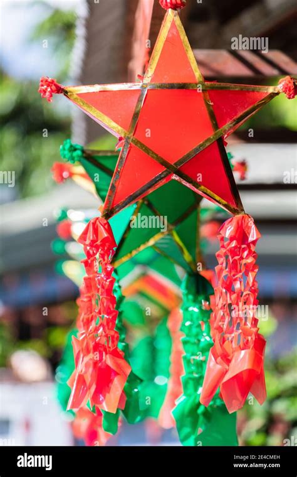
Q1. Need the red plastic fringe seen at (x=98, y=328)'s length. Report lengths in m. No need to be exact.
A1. It comes to about 0.26 m.

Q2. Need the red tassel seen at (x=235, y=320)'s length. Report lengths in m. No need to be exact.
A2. It comes to about 0.27 m.

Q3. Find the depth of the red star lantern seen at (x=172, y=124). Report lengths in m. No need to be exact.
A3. About 1.38 m.

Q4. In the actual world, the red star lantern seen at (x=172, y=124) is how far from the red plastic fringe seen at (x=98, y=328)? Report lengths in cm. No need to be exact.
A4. Estimated: 31 cm.

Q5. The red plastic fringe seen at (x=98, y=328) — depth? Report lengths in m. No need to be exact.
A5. It's about 1.36 m away.

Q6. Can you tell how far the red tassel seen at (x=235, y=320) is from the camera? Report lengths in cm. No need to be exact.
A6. 133 cm, roughly.

